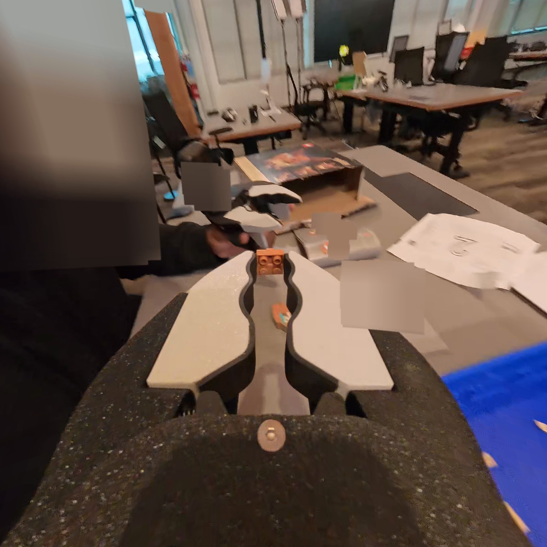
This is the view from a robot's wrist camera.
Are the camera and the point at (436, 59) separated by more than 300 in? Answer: No.
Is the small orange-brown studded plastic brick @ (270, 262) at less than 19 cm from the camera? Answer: Yes.
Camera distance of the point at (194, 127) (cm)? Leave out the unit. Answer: 265
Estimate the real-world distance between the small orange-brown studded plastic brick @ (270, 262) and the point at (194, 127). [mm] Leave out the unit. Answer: 3126
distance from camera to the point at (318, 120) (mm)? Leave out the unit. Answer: 4741
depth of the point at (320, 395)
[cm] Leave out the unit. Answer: 7
